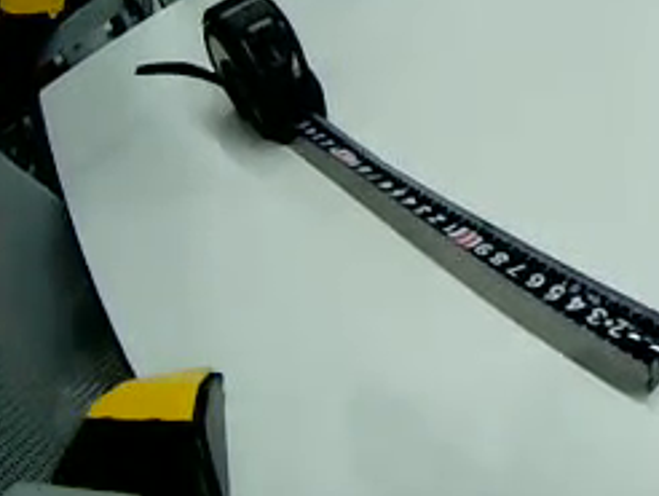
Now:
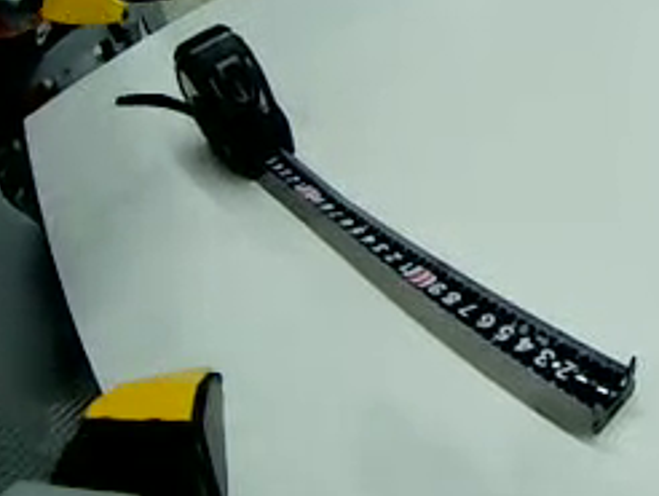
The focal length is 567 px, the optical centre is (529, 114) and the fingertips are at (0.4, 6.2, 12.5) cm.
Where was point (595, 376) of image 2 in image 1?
[649, 333]
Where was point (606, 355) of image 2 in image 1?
out of view
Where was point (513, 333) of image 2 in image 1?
[564, 292]
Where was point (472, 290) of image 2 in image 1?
[520, 251]
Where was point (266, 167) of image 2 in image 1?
[298, 132]
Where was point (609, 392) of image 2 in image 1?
out of view
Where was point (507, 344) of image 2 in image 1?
[559, 303]
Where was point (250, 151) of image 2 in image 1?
[281, 115]
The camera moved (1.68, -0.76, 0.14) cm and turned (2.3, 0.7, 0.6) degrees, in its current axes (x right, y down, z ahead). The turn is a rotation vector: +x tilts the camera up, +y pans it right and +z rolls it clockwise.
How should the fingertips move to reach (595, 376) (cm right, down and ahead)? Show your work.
Match in image 1: (649, 333)
Lens distortion: significant, but it mostly cancels in the depth
Corrected for the turn = (649, 333) rotated by (-2.3, -0.7, -0.6) degrees = (646, 358)
Shift in x = 646 - 595 = 51 px
Pixels from centre = 646 - 529 = 117 px
Depth = (focal length * move right - pixels from centre * move ahead) / shift = (567 * 1.68 - 117 * 0.14) / 51 = (952.56 - 16.38) / 51 = 936.18 / 51 = 18.4 cm
Right of the camera: about 2.3 cm
Down from the camera: about 9.3 cm
From the fingertips = (right, down, depth) - fingertips = (2.3, 9.3, 18.4) - (0.4, 6.2, 12.5) = (1.9, 3.1, 5.9) cm
Between the fingers? no
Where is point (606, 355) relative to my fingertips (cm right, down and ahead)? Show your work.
Match in image 1: out of view, so can't triangulate
Estimated depth: about 20.6 cm
Right of the camera: about 3.0 cm
Down from the camera: about 9.4 cm
From the fingertips = (right, down, depth) - fingertips = (3.0, 9.4, 20.6) - (0.4, 6.2, 12.5) = (2.6, 3.2, 8.1) cm
Between the fingers? no
